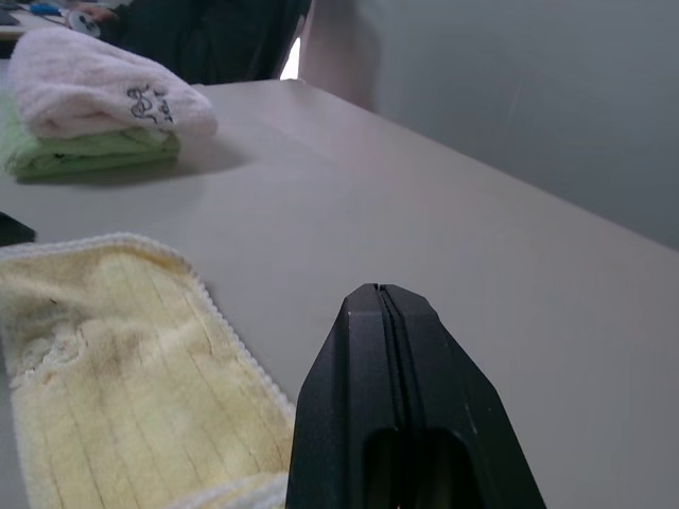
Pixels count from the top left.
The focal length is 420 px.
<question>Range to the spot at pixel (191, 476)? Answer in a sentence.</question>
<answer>The depth is 17.5 cm.</answer>
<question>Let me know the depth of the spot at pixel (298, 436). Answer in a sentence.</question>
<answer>It's roughly 6.1 cm from the lens.</answer>
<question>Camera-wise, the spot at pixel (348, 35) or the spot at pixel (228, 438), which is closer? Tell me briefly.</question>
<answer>Going with the spot at pixel (228, 438).</answer>
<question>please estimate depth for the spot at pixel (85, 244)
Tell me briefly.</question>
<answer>Looks like 26.4 cm.</answer>
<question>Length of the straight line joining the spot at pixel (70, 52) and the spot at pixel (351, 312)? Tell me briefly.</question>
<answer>Best guess: 48.0 cm.</answer>
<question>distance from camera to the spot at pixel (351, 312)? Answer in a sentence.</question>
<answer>The camera is 7.6 cm from the spot at pixel (351, 312).</answer>
